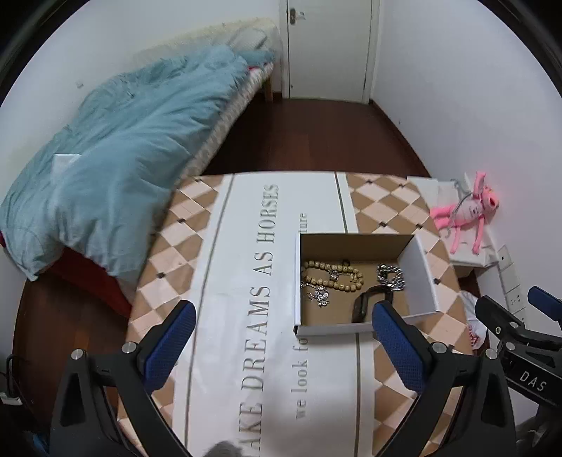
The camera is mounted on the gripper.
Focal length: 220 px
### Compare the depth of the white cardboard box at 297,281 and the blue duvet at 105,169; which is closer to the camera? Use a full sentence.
In this photo, of the white cardboard box at 297,281 and the blue duvet at 105,169, the one closer to the camera is the white cardboard box.

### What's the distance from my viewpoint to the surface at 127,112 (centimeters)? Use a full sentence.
The z-distance from the camera to the surface at 127,112 is 60.7 centimeters.

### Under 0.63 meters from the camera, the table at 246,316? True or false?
True.

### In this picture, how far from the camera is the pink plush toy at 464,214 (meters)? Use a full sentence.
Seen from the camera, the pink plush toy at 464,214 lies at a depth of 0.624 meters.

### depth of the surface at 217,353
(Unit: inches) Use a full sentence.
From the lens, the surface at 217,353 is about 10.0 inches away.

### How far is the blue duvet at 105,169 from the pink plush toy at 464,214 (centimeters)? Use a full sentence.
The Euclidean distance from the blue duvet at 105,169 to the pink plush toy at 464,214 measures 109.5 centimeters.

